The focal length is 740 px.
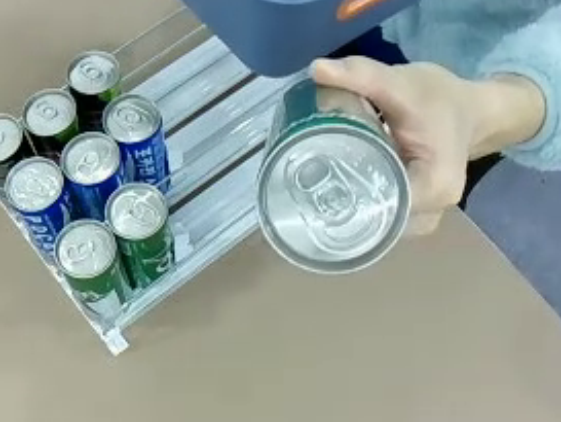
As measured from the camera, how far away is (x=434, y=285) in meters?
0.746

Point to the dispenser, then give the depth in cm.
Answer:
(206,114), 80.2 cm

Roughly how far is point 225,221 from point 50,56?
297mm

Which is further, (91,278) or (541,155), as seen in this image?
(91,278)

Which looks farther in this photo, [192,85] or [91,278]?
[192,85]

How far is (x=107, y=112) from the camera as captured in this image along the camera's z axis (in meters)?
0.642

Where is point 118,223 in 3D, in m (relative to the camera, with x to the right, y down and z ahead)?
(-0.132, 0.010, 0.596)

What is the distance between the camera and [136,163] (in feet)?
2.175

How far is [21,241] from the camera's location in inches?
28.83

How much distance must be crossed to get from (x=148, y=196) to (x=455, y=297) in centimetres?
33.3

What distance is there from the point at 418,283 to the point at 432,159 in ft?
1.176

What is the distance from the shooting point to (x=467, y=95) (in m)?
0.433

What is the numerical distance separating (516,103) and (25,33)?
61.4 centimetres

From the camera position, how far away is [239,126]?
2.622 ft

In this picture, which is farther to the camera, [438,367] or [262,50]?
[438,367]

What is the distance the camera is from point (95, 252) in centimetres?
58.6

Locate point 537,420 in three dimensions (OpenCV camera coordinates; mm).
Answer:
(263, 205, 697)

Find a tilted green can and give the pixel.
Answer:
(333,194)

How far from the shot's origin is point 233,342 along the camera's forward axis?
706mm
